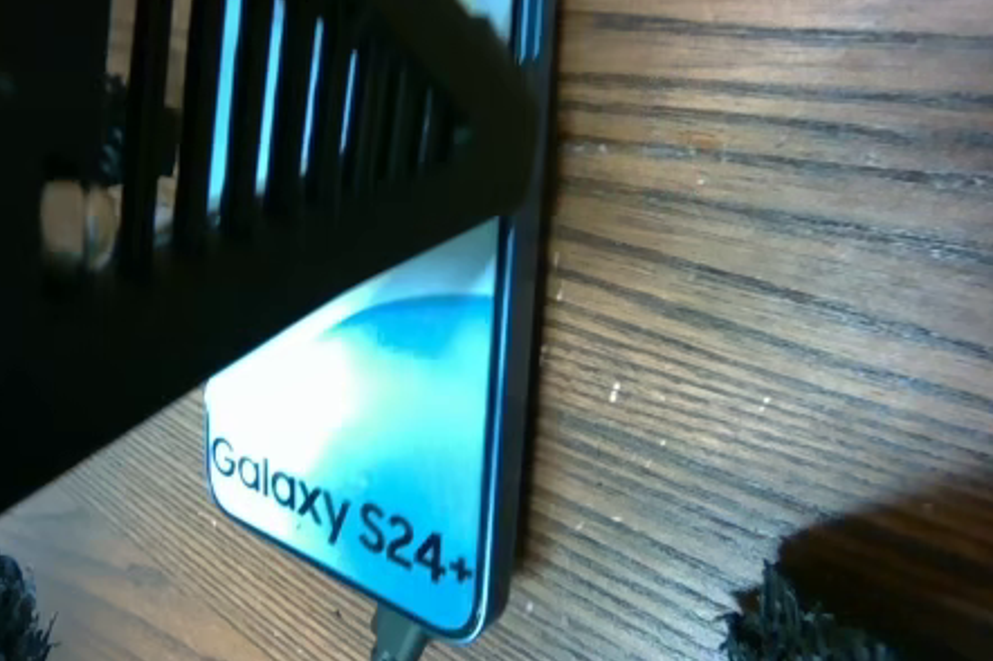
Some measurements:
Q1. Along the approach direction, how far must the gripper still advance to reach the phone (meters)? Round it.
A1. 0.04 meters.

